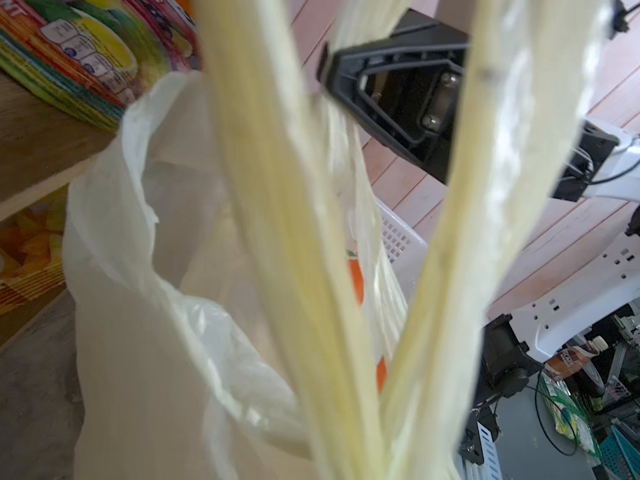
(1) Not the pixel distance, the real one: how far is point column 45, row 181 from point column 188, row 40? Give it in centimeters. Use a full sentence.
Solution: A straight line from point column 45, row 181 to point column 188, row 40 would be 13.5 centimeters long.
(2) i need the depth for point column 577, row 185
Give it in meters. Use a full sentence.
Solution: Looking through the camera, point column 577, row 185 is about 0.261 meters away.
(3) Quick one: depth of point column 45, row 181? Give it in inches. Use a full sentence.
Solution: The z-distance from the camera to point column 45, row 181 is 5.8 inches.
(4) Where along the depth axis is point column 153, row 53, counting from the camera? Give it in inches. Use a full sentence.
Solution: From the viewpoint of this photo, point column 153, row 53 is 8.0 inches away.
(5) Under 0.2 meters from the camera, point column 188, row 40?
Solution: no
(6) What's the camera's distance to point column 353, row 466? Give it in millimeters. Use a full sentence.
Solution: The distance between the lens and point column 353, row 466 is 71 millimeters.
